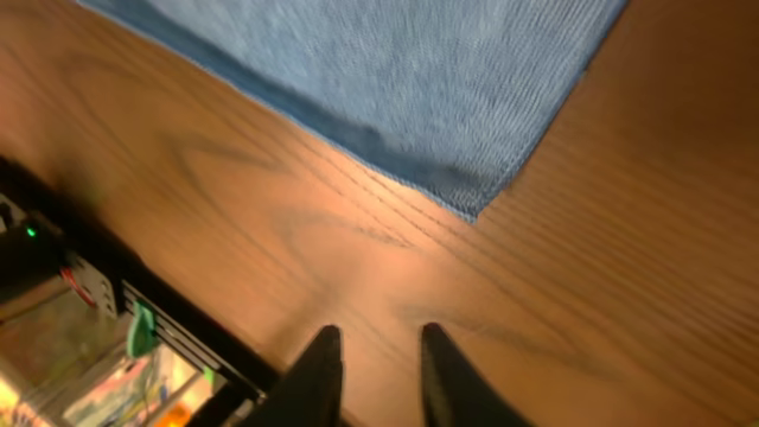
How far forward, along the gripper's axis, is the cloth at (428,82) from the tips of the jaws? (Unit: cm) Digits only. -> 9.5
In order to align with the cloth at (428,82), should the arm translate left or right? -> right
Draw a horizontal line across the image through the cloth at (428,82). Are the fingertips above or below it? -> below
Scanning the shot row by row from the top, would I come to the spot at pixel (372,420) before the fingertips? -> no
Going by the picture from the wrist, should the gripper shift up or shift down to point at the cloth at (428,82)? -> up
